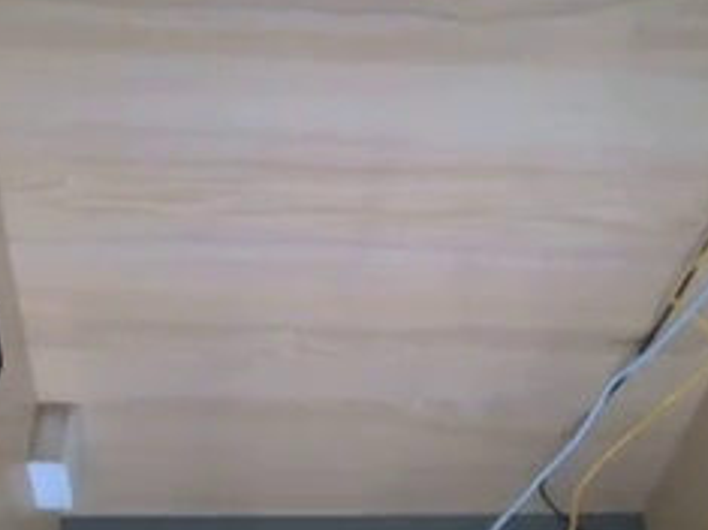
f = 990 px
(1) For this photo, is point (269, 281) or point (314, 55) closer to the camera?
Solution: point (314, 55)
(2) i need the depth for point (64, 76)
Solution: 0.798 meters
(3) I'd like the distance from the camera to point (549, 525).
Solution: 1.209 meters
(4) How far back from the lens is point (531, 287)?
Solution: 0.992 meters
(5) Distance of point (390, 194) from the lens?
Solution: 0.904 meters
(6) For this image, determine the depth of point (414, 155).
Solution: 0.881 meters
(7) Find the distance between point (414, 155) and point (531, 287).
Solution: 0.199 meters
